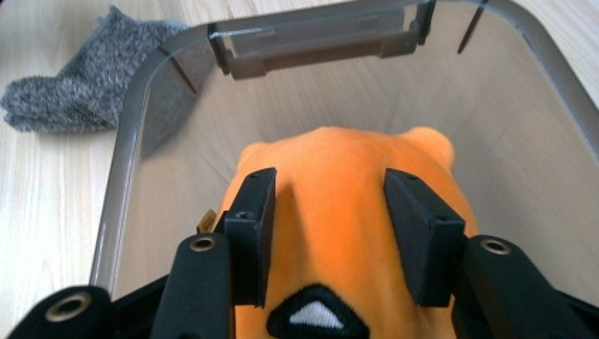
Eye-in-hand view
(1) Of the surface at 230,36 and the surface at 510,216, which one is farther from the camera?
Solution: the surface at 510,216
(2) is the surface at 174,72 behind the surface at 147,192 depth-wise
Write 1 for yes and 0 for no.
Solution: 0
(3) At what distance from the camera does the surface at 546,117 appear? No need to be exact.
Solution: 9 inches
